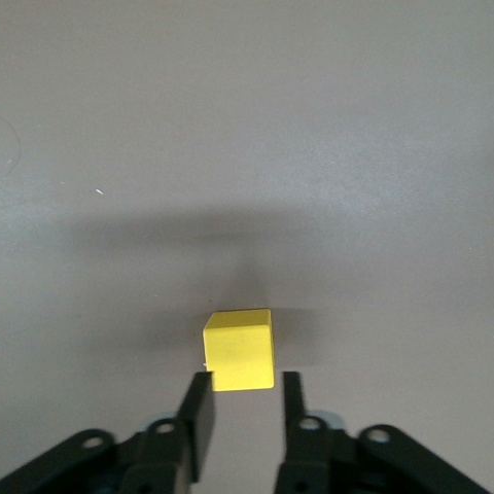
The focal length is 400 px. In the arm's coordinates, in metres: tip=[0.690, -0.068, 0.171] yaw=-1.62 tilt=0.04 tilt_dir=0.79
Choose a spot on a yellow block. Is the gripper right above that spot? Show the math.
Yellow block: at (237, 334)
Spot straight below the gripper: (264, 301)
Offset right in the image ≈ -0.018 m
Offset up in the image ≈ -0.015 m
Image right, in the arm's axes = (cos(yaw), sin(yaw)) = (cos(-1.62), sin(-1.62)) = (-0.049, -0.999)
Image up, in the arm's axes = (-sin(yaw), cos(yaw)) = (0.999, -0.049)
Move = offset right × image right + offset up × image up = -0.018 × (-0.049, -0.999) + (-0.015) × (0.999, -0.049) = (-0.014, 0.019) m
Target = tip + move = (0.690, -0.068) + (-0.014, 0.019) = (0.676, -0.049) m
Distance to move = √((-0.014)² + 0.019²) = 0.024 m
Lined up (within 0.02 m)? 0.024 ≥ 0.02, so no
